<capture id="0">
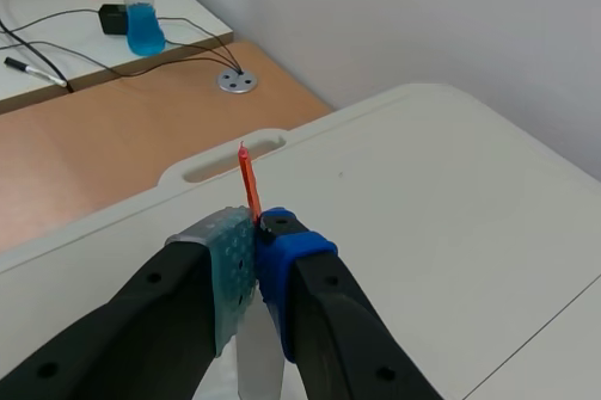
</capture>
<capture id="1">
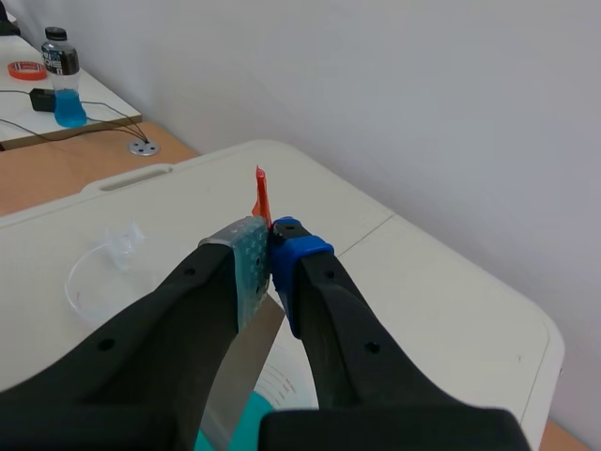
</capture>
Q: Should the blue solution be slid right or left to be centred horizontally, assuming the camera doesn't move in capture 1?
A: Right.
